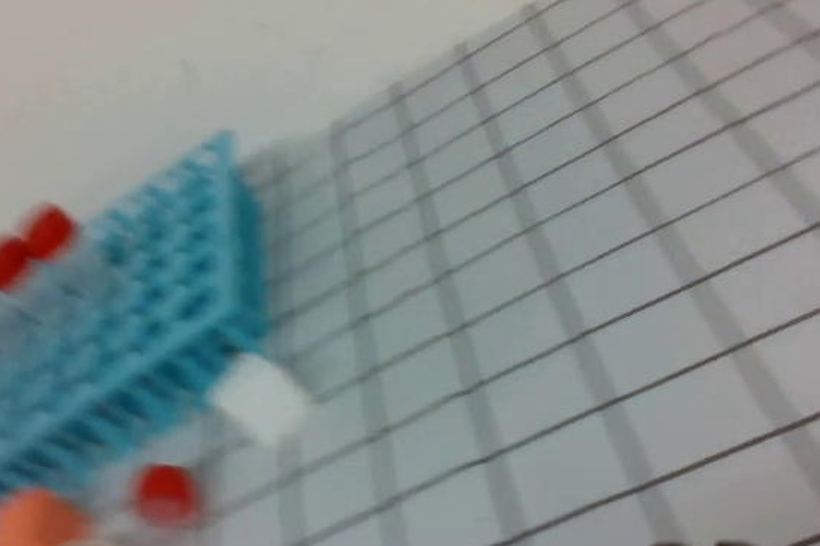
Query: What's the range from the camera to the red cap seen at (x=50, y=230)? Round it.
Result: About 45 cm from the camera.
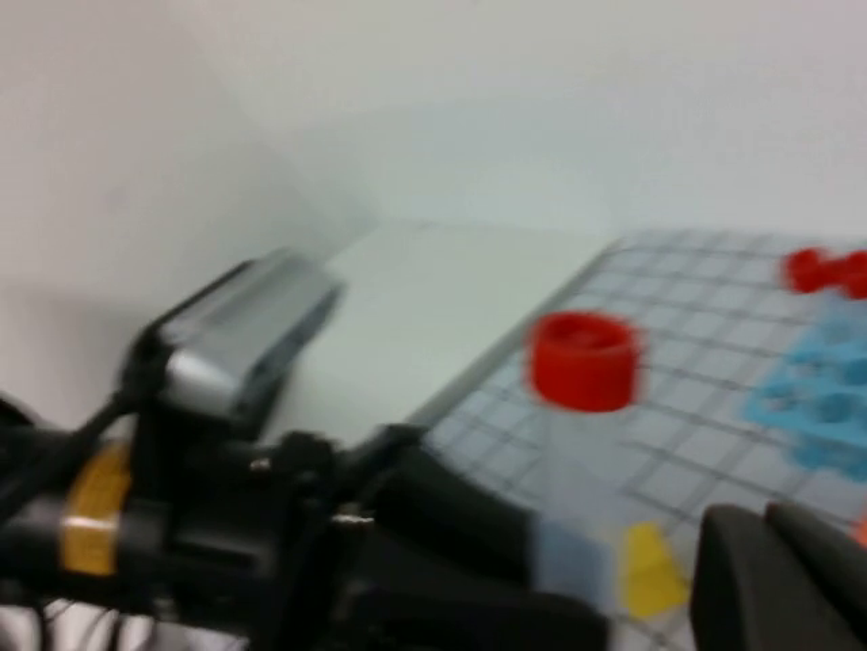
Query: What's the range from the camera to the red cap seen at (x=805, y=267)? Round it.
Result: About 51 cm from the camera.
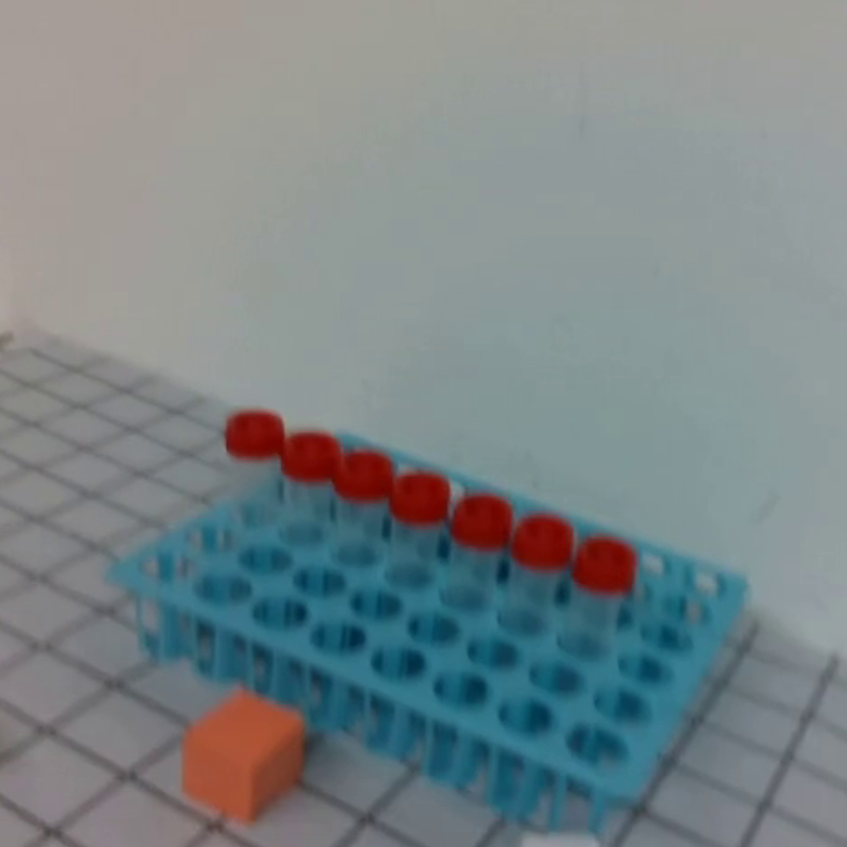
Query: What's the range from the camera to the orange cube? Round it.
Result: About 42 cm from the camera.
